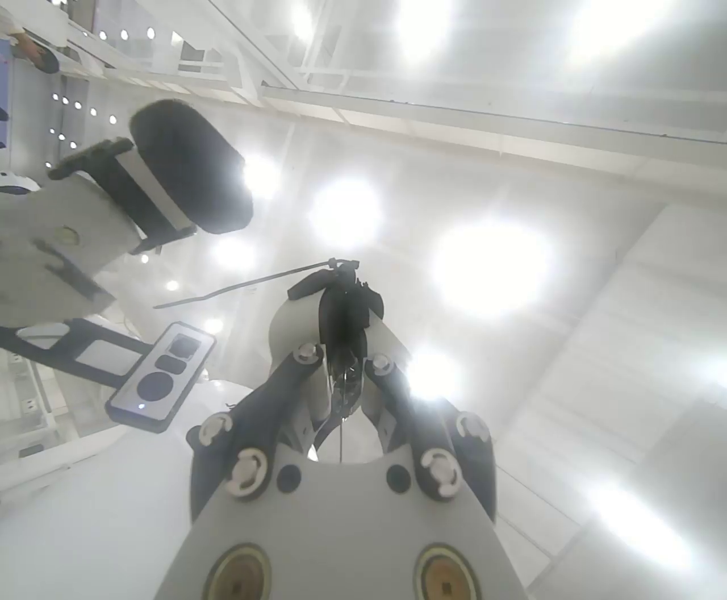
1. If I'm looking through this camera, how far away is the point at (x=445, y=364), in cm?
240.7 cm
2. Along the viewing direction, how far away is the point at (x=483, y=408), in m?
2.177 m
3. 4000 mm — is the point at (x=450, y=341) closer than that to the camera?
yes
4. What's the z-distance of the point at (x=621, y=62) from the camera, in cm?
158.8 cm
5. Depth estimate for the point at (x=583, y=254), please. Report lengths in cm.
185.9 cm
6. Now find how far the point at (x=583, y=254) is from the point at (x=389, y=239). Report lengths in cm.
154.5 cm
